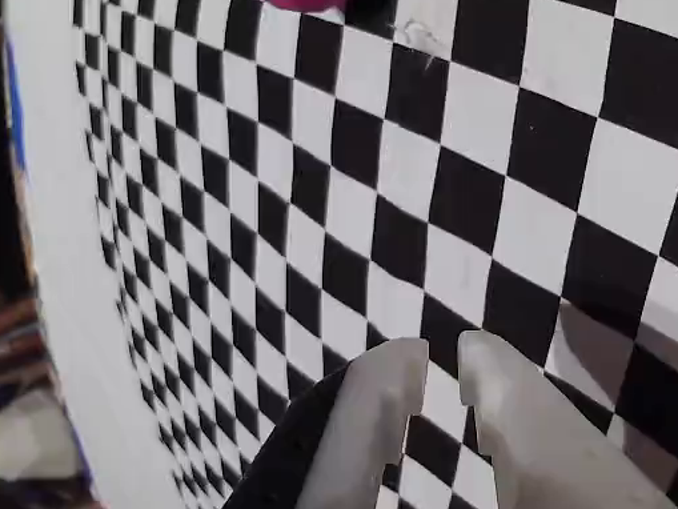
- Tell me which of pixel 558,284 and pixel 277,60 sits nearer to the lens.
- pixel 558,284
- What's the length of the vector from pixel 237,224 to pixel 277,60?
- 2.8 inches
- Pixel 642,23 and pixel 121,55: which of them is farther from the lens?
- pixel 121,55
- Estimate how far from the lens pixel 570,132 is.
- 5.4 inches
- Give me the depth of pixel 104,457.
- 25.2 inches
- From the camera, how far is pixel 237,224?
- 10.3 inches
